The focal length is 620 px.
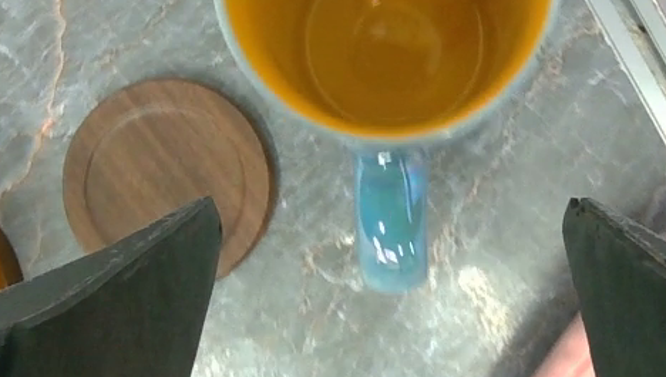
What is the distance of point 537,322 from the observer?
259 mm

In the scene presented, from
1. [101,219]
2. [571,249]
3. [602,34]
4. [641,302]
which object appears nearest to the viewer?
[641,302]

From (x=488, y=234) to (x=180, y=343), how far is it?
6.40 inches

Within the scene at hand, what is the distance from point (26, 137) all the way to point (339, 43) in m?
0.142

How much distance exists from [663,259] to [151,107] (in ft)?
0.714

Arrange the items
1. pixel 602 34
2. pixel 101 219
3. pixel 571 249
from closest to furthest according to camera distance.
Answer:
pixel 571 249 < pixel 602 34 < pixel 101 219

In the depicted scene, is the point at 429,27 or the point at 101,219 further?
the point at 101,219

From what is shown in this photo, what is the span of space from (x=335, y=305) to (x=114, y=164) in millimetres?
110

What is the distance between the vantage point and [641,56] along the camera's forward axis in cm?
26.2

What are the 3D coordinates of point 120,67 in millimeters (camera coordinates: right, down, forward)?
(-91, -53, 273)

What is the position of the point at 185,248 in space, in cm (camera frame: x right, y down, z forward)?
(-2.9, 1.2, 12.9)

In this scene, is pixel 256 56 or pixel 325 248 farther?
pixel 325 248

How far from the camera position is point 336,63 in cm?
25.6

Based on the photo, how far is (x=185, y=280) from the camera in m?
0.130

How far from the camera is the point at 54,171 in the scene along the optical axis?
0.916 ft

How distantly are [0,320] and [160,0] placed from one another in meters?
0.214

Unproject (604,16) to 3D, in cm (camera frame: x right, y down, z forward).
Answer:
(11.7, -7.4, 24.9)

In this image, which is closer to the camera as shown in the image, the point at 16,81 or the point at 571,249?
the point at 571,249

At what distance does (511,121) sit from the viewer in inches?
10.02

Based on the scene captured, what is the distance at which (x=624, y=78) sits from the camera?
0.248 meters

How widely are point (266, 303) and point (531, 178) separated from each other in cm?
12.5

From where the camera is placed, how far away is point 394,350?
26.7cm

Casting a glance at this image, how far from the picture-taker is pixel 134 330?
0.108 m
